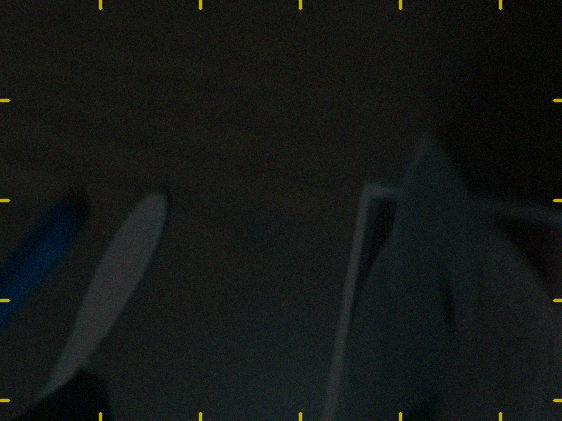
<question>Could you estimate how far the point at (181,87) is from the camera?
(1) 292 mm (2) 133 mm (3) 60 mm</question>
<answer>(1)</answer>
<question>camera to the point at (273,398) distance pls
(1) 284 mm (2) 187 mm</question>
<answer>(1)</answer>
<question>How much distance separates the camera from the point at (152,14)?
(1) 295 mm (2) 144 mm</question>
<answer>(1)</answer>
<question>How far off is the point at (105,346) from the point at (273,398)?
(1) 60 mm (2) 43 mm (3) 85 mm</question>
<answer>(1)</answer>
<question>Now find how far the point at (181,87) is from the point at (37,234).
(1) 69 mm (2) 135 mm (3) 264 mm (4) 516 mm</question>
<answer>(1)</answer>
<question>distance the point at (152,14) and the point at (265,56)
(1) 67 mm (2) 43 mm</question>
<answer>(2)</answer>
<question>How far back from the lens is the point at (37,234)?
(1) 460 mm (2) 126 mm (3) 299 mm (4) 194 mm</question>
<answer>(3)</answer>
